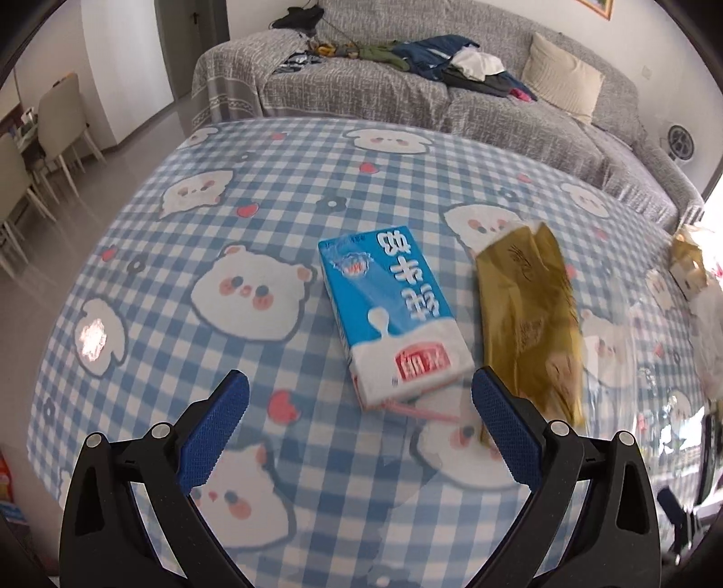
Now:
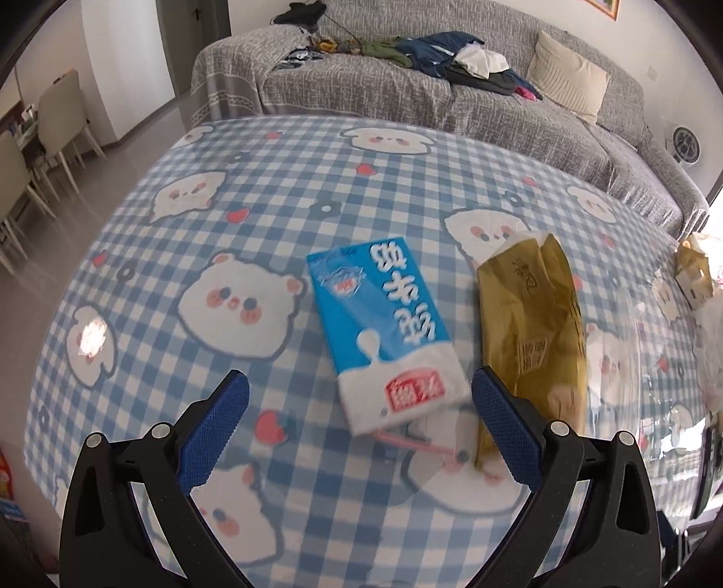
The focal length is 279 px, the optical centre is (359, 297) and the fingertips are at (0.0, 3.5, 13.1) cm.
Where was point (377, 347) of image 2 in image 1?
[386, 322]
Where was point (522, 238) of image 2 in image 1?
[516, 227]
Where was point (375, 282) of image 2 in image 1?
[383, 265]
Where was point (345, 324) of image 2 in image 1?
[356, 302]
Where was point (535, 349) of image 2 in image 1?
[532, 328]
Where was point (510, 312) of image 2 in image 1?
[507, 295]
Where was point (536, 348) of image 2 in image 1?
[533, 326]
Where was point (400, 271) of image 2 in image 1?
[405, 255]
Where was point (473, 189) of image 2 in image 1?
[470, 186]
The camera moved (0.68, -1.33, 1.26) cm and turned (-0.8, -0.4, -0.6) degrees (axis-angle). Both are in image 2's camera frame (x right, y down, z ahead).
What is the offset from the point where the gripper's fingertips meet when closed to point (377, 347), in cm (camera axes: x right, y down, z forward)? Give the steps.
Same point in image 1: (386, 322)
Lens distortion: small
With the camera's turn undone = (386, 322) rotated by (0.8, 0.4, 0.6) degrees = (388, 318)
Shift in y = 318 - 347 = -29 px
Pixels from centre = 318 - 297 = 21 px
Depth = (focal length * move down - pixels from centre * move ahead) / shift = (279 * (-1.33) - 21 * 1.26) / (-29) = (-371.07 - 26.46) / (-29) = -397.53 / (-29) = 13.7 cm
Right of the camera = (x - centre x) * depth / focal length = (377 - 359) * 13.7 / 279 = 0.9 cm
Down from the camera = (y - centre y) * depth / focal length = (347 - 297) * 13.7 / 279 = 2.5 cm
Offset = (right, down, depth) - fingertips = (0.9, 2.5, 13.7) - (0.0, 3.5, 13.1) = (0.9, -1.0, 0.6) cm
Would closing now pinch that exact spot? maybe
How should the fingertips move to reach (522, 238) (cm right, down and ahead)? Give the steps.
Same point in image 1: (516, 227)
Lens distortion: too large to triangulate
Estimated depth ≈ 16.5 cm
Right of the camera ≈ 11.2 cm
Down from the camera ≈ -4.0 cm
Offset = (right, down, depth) - fingertips = (11.2, -4.0, 16.5) - (0.0, 3.5, 13.1) = (11.2, -7.5, 3.4) cm
Would closing now pinch that exact spot? no
